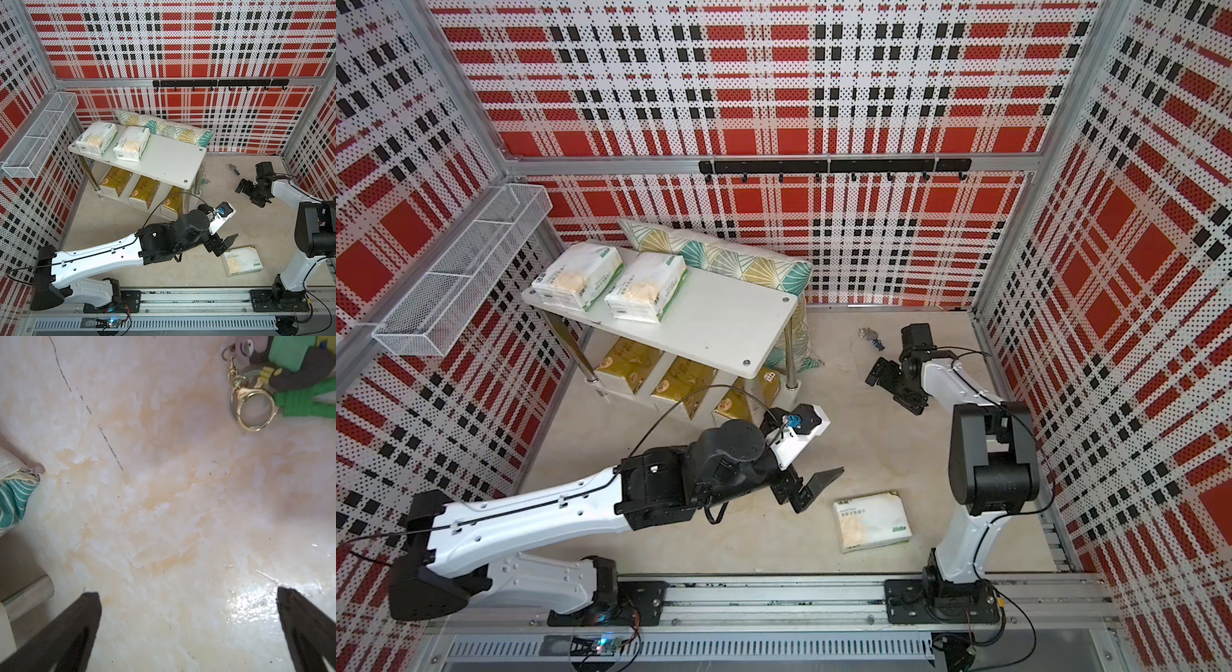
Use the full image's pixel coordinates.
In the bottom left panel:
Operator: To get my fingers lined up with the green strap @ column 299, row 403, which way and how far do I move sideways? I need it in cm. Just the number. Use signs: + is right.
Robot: 6.1
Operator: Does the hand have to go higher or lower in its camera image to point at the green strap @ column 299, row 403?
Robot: up
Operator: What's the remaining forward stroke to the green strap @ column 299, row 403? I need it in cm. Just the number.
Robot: 5.6
